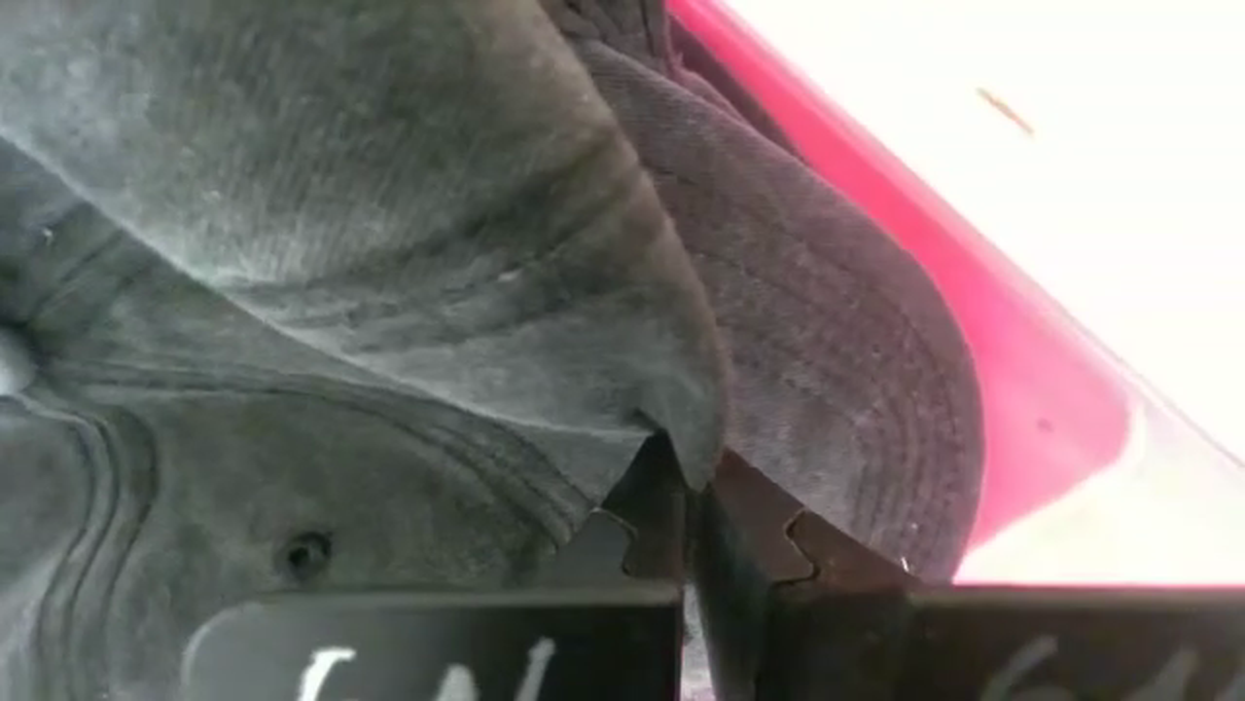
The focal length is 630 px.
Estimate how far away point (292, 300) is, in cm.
8.8
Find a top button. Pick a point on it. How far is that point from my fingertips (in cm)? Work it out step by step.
Where the fingertips would meet: at (686, 467), depth ≈ 11.0 cm
Top button: at (20, 368), depth ≈ 12.2 cm
Ahead = object depth - fingertip depth = 12.2 - 11.0 = 1.2 cm
Right of the fingertips ≈ -12.9 cm
Down from the fingertips ≈ -1.7 cm
Total distance = √(ahead² + right² + down²) = √(1.2² + (-12.9)² + (-1.7)²) = 13.1 cm
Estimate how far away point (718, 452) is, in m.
0.092
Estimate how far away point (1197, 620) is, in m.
0.034
